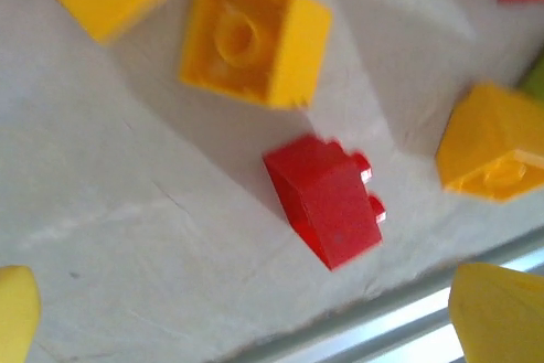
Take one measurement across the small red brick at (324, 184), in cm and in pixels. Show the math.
True span ≈ 4.3 cm
Endpoints: (301, 136), (358, 254)
Span in the image = √((358 − 301)² + (254 − 136)²) = 131 px
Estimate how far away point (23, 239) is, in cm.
13.5
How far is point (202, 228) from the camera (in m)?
0.150
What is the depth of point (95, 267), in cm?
14.3
